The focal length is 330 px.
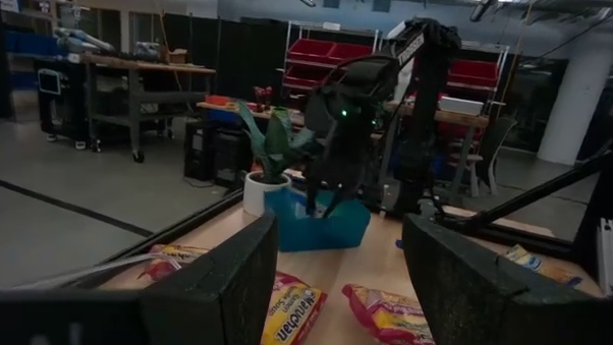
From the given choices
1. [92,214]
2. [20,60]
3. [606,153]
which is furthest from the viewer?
[20,60]

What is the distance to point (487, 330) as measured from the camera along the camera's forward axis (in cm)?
6.3

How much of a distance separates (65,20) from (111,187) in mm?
3064

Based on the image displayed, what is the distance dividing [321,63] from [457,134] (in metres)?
1.891

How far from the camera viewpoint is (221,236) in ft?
1.969

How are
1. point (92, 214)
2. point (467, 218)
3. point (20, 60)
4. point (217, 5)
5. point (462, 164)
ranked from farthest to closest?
1. point (217, 5)
2. point (20, 60)
3. point (462, 164)
4. point (92, 214)
5. point (467, 218)

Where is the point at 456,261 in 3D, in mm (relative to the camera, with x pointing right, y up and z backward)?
(34, -20, -73)

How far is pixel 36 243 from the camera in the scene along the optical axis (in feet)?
6.278

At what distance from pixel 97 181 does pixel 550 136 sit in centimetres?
555.9

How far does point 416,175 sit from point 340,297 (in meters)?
0.381

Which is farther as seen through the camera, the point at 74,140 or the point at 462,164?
the point at 74,140

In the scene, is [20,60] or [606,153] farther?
[20,60]

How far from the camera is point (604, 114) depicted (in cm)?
440.7

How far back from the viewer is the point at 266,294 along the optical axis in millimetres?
89

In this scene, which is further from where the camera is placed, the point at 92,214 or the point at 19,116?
the point at 19,116

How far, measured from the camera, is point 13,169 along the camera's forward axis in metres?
2.885

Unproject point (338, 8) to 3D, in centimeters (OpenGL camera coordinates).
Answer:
(48.9, 247.7, -496.0)

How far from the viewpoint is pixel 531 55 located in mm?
4517

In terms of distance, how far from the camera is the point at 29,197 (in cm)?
242.9

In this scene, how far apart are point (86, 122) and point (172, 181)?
1.461 m

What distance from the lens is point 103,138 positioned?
3.795 metres

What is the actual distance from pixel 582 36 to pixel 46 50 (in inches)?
267.27

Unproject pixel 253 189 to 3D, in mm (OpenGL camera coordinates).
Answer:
(-111, -36, -696)
